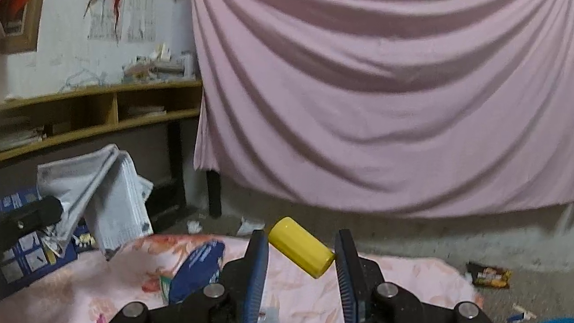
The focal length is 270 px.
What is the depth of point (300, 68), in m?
1.002
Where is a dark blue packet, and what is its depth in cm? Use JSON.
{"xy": [195, 273], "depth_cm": 23.3}
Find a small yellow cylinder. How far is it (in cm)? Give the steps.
Pixel: (302, 254)
Edges: (273, 225), (328, 269)
Size in pixels = sqrt((328 - 273)^2 + (269 - 225)^2) = 70 px
Actual size ≈ 3.2 cm
Distance = focal length * actual size / size in pixels = 270 * 3.2 / 70 = 12.3 cm
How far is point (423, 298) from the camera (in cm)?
21.6
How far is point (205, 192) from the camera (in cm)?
144.5
